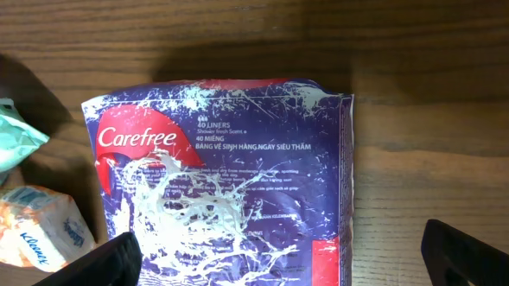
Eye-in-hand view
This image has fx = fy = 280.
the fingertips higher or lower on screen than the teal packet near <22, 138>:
lower
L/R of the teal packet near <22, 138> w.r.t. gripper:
left
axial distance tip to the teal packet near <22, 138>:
10 centimetres
